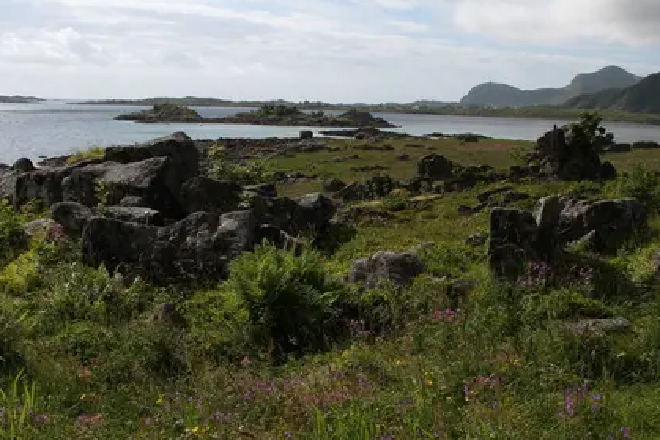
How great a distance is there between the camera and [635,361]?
7.96 metres

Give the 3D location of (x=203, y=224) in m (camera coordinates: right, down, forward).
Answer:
(-3.06, 0.12, 15.78)

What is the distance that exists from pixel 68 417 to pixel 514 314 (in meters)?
6.13

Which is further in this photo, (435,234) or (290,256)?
(435,234)

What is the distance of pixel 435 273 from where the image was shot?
12409 mm

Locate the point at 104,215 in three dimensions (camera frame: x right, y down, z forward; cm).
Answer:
(-634, -12, 1831)

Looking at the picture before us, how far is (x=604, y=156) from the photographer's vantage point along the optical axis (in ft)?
170

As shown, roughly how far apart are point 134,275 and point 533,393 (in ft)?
32.9

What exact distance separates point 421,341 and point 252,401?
2722 millimetres

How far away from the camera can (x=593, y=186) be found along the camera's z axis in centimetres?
2847

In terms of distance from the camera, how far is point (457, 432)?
5861mm

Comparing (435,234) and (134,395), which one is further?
(435,234)

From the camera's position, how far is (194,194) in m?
21.5

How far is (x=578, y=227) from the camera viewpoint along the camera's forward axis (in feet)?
52.2

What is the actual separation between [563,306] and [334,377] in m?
3.88

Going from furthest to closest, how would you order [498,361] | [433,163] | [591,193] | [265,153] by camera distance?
[265,153]
[433,163]
[591,193]
[498,361]

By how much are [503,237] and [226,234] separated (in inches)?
260

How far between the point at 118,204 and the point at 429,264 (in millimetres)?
12468

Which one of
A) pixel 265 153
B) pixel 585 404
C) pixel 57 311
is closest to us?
pixel 585 404

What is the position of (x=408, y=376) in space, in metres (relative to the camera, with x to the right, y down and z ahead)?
(0.93, 1.84, 7.52)

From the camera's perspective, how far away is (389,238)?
2035 cm

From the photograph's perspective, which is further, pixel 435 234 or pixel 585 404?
pixel 435 234

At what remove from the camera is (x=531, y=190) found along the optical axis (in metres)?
29.7
